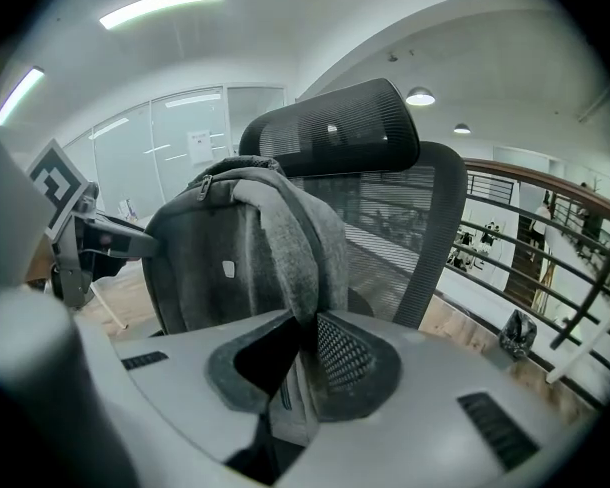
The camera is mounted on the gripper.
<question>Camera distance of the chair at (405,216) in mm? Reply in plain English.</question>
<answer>Approximately 233mm.</answer>
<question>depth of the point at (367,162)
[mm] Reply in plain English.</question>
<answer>221mm from the camera.</answer>
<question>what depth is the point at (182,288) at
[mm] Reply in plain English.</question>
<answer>Roughly 152mm from the viewpoint.</answer>
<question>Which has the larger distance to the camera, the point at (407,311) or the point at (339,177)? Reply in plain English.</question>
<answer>It would be the point at (339,177).</answer>
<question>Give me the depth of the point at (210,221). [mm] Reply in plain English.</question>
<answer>144mm from the camera.</answer>
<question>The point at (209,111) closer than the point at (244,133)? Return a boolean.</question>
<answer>false</answer>
